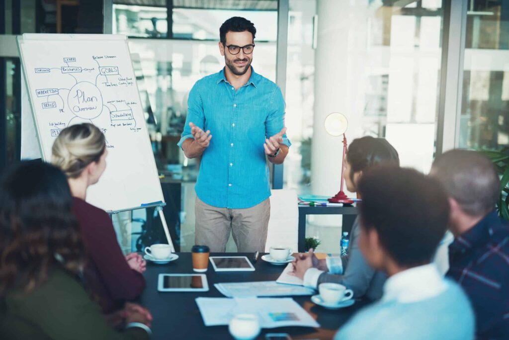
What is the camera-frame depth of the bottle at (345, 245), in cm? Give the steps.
Edge pixels: (345, 231), (343, 255)
Physical size parallel to the image plane ≈ 15.5 cm
Size in the image = sqrt((345 - 343)^2 + (255 - 231)^2) = 24 px
Focal length ≈ 710 px
Depth = focal length * physical size / size in the image = 710 * 15.5 / 24 = 458.5 cm
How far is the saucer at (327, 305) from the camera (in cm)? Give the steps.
Edge pixels: (310, 299), (354, 304)
Physical size parallel to the image plane ≈ 15.7 cm
Size in the image = sqrt((354 - 310)^2 + (304 - 299)^2) = 44 px
Depth = focal length * physical size / size in the image = 710 * 15.7 / 44 = 253.3 cm
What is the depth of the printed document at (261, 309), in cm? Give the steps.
Edge pixels: (200, 314), (310, 314)
Physical size parallel to the image plane ≈ 37.4 cm
Size in the image = 310 - 200 = 110 px
Depth = focal length * physical size / size in the image = 710 * 37.4 / 110 = 241.4 cm
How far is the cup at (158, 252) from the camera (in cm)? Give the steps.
Edge pixels: (144, 251), (171, 251)
Physical size parallel to the image plane ≈ 12.0 cm
Size in the image = 171 - 144 = 27 px
Depth = focal length * physical size / size in the image = 710 * 12.0 / 27 = 315.6 cm
